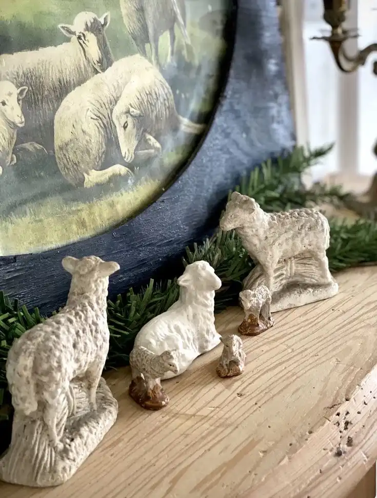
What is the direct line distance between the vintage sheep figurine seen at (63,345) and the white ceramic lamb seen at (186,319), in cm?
Straight line: 9.8 centimetres.
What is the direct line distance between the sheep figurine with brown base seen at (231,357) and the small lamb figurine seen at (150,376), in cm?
Straight line: 5.0 centimetres.
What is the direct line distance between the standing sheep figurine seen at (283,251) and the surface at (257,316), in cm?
Straight line: 4.7 centimetres.
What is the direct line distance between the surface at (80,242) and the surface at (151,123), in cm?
Straight line: 10.0 centimetres.
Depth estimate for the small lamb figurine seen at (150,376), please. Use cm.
Estimated at 46.5 centimetres.
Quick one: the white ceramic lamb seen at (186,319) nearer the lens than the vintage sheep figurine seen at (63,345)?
No
